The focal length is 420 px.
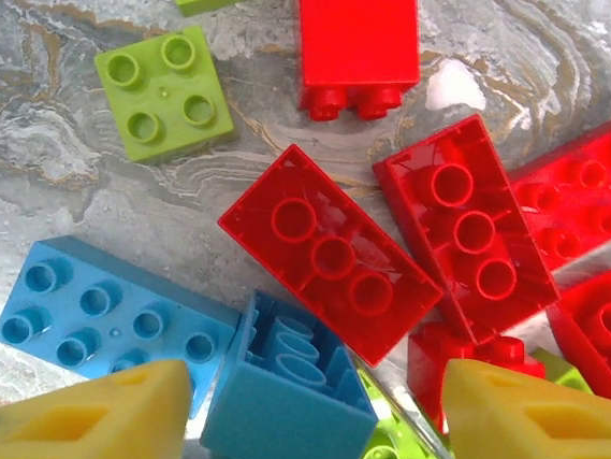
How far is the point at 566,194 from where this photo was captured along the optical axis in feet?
0.429

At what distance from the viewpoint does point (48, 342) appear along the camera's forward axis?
0.408 ft

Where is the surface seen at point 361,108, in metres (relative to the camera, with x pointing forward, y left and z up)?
(0.129, -0.017, 0.037)

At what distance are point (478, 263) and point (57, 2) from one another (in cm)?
15.6

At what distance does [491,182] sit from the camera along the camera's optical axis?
126 mm

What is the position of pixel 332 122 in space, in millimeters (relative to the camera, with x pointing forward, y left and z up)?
(142, -9, 36)

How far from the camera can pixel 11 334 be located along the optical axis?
123 millimetres

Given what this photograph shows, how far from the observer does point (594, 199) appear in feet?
0.432

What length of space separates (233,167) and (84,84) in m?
0.055

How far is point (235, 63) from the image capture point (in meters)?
0.139

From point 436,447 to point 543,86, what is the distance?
0.134m

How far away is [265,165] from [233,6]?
0.053 meters

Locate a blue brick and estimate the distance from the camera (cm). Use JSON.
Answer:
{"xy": [289, 396], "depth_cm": 8.4}

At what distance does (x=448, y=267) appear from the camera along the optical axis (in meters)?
0.130

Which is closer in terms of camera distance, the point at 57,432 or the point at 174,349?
the point at 57,432

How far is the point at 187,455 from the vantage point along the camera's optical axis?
14.8 centimetres

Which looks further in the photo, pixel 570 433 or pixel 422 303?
pixel 422 303

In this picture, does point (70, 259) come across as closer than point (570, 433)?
No
